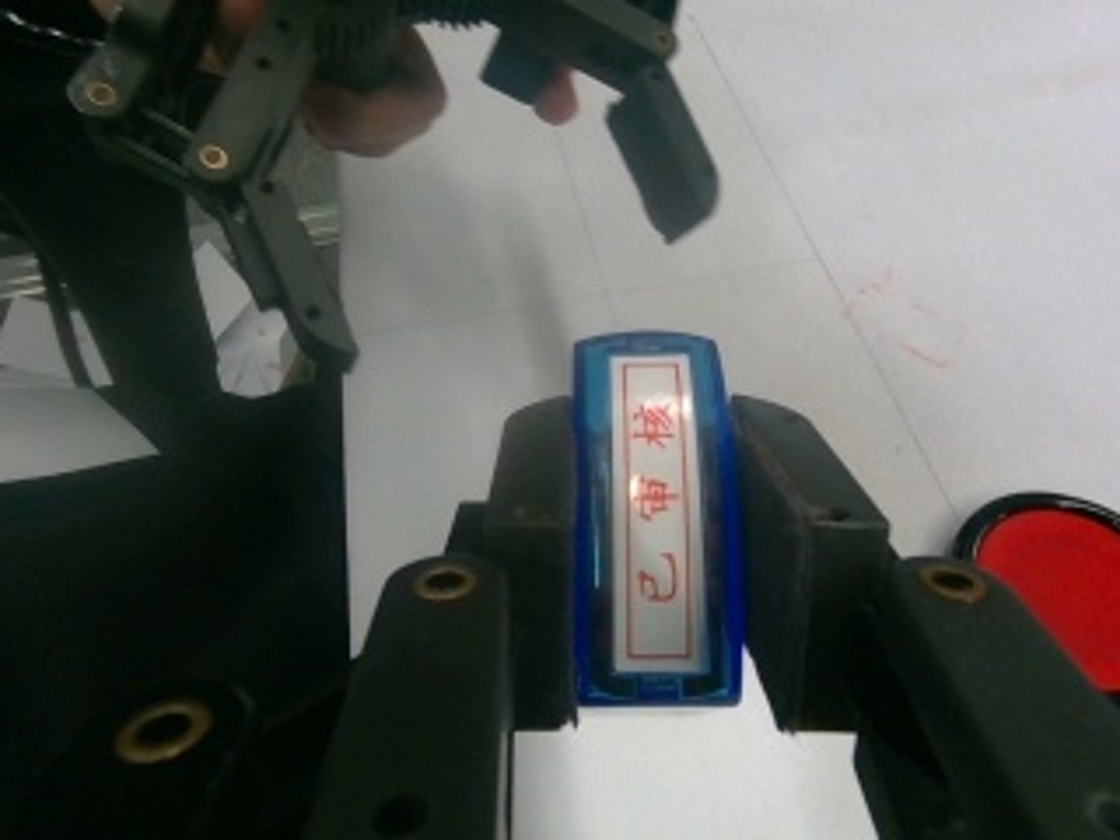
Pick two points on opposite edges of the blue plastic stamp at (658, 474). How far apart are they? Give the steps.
Real size: about 4.4 cm
Opposite edges: (658, 334), (658, 701)
Apparent size = 701 - 334 = 367 px
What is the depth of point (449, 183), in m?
0.353
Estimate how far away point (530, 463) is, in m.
0.087
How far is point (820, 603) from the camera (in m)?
0.074
